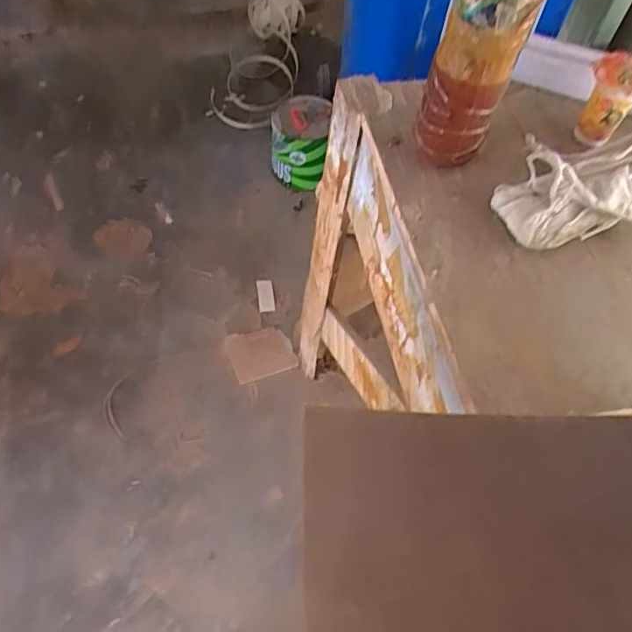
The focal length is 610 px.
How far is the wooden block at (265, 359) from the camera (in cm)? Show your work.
Edges: (228, 362), (291, 342)
True span ≈ 16.6 cm
Apparent span = √((291 - 228)² + (362 - 342)²) = 66 px
Distance = focal length × true span / apparent span = 610 × 16.6 / 66 = 153.4 cm
